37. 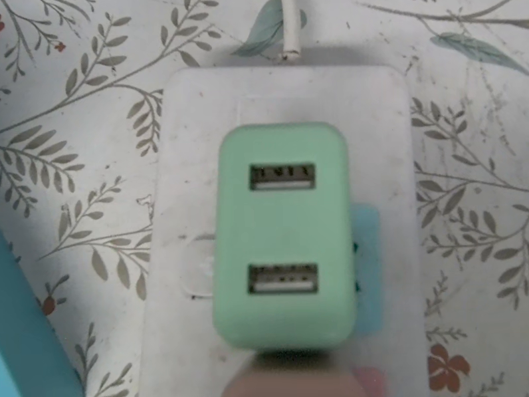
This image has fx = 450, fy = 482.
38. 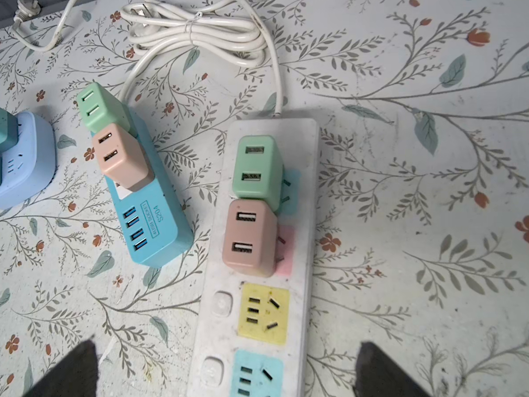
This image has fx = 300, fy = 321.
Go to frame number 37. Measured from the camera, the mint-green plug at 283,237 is 82 millimetres away.
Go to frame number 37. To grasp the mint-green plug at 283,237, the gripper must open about 25 millimetres.
